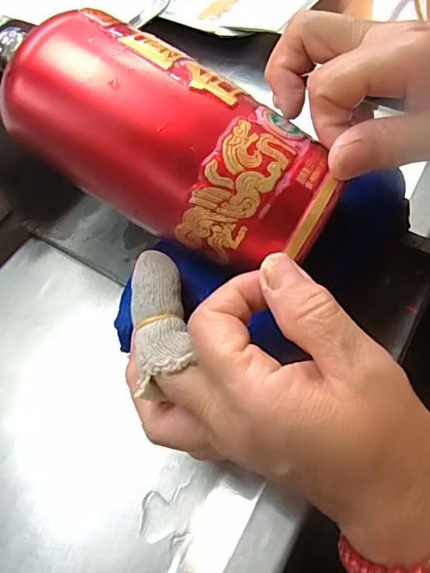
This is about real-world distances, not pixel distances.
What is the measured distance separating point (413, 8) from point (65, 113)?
1.104 feet

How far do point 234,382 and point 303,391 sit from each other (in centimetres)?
2.4

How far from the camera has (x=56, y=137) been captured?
9.25 inches

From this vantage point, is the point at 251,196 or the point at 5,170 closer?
the point at 251,196

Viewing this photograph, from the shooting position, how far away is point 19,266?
33.8cm

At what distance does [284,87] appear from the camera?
0.706 ft

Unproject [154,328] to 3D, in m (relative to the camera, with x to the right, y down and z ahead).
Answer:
(-0.024, 0.015, 0.214)

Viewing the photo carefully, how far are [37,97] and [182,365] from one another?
5.68 inches

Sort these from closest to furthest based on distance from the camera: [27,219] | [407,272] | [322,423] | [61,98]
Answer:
1. [322,423]
2. [61,98]
3. [407,272]
4. [27,219]

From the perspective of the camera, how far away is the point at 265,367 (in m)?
0.185

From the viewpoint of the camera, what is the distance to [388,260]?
0.287 meters

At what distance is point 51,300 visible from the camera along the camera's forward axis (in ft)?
1.061

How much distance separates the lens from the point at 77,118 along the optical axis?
0.759 feet

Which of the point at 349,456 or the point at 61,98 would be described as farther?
the point at 61,98

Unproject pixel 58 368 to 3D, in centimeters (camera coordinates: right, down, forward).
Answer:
(-8.8, 4.3, 30.8)

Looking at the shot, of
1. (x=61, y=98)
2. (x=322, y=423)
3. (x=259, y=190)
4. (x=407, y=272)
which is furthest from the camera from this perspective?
(x=407, y=272)

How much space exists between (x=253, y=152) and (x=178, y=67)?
56 millimetres

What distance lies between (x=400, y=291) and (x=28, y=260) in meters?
0.236

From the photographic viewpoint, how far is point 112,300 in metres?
0.319

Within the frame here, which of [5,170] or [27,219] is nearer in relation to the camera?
[5,170]

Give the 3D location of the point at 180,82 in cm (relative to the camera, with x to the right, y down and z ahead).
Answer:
(-1.6, -9.1, 20.9)

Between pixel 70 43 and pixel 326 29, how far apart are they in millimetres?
121

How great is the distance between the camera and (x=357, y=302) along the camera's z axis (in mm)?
286
